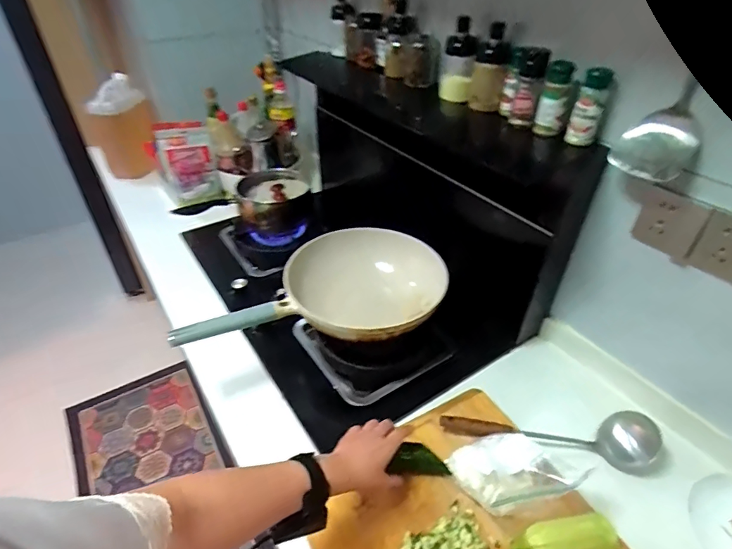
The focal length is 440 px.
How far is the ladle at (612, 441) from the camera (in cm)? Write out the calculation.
Opposite edges: (444, 430), (660, 430)
Actual size ~ 33.6 cm
Apparent size = 660 - 444 = 216 px
Depth = focal length * actual size / apparent size = 440 * 33.6 / 216 = 68.4 cm
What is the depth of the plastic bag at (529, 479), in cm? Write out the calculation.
Opposite edges: (477, 501), (591, 461)
Actual size ~ 17.1 cm
Apparent size = sqrt((591 - 477)**2 + (501 - 461)**2) = 121 px
Depth = focal length * actual size / apparent size = 440 * 17.1 / 121 = 62.2 cm
